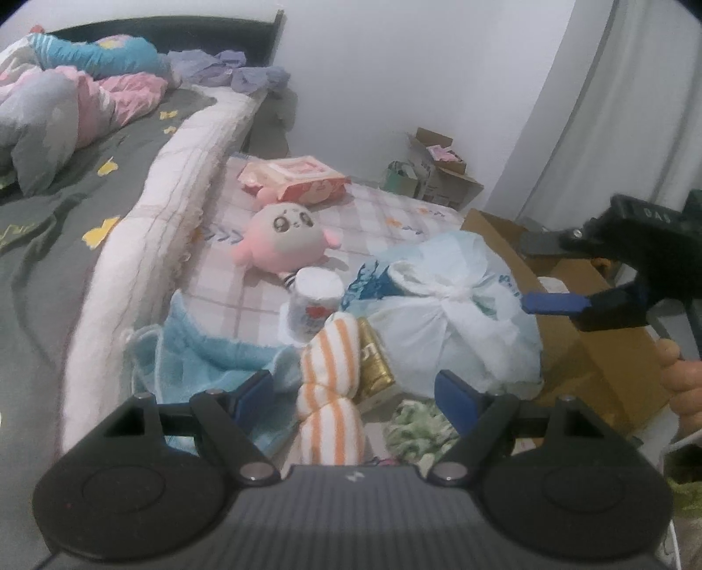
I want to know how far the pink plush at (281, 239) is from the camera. About 14 inches
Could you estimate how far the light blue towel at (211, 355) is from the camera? About 9 inches
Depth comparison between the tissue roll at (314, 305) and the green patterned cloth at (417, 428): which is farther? The tissue roll
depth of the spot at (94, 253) About 9 inches
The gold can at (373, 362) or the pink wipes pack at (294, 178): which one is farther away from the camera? The pink wipes pack
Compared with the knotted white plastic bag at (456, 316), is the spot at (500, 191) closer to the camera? No
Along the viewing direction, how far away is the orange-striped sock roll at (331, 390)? About 9 inches
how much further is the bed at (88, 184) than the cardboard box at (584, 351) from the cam About 3 inches
